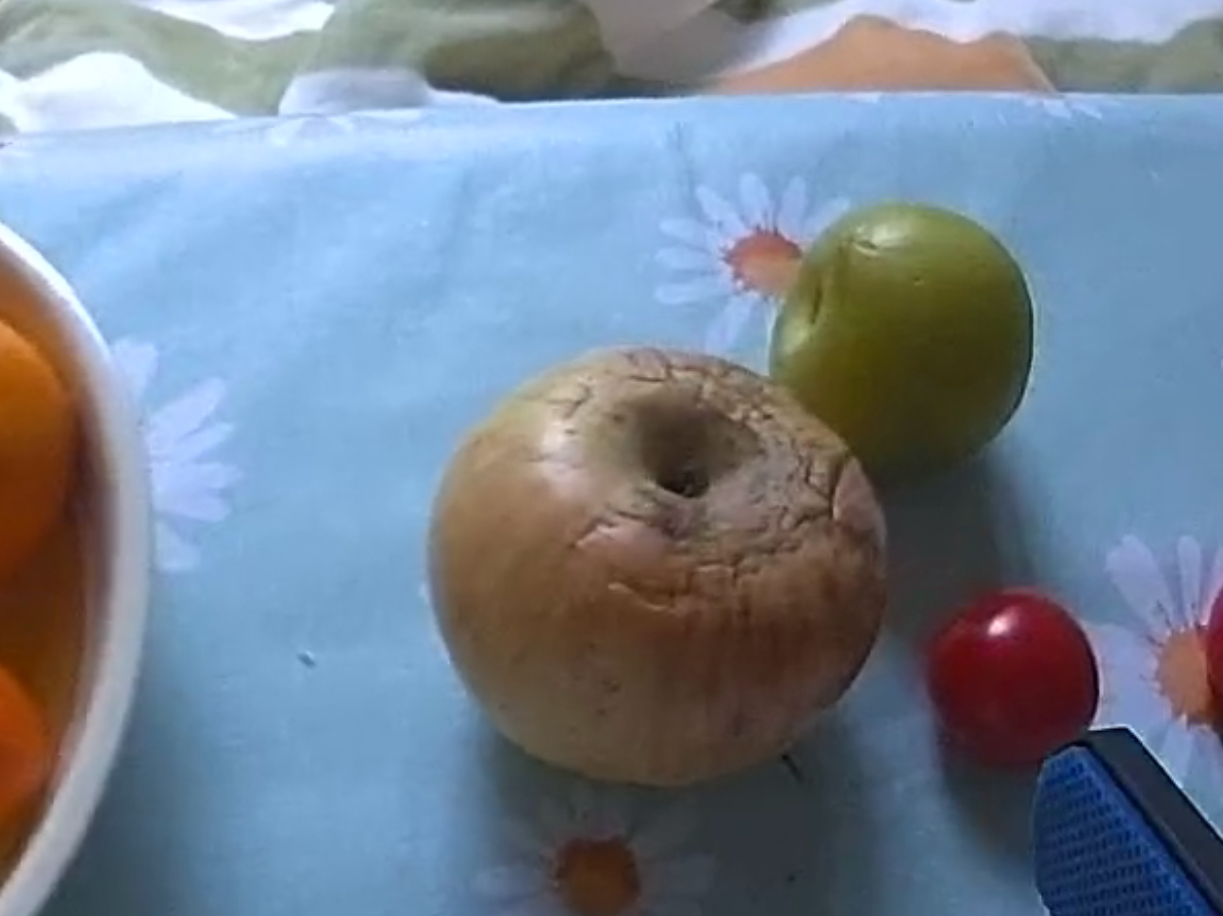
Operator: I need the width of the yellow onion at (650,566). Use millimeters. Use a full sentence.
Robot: The yellow onion at (650,566) has a width of 68 millimetres.
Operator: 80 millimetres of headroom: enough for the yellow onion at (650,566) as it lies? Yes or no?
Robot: yes
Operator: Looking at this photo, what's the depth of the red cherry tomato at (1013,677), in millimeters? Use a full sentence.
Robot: The red cherry tomato at (1013,677) appears at a camera distance of 204 millimetres.
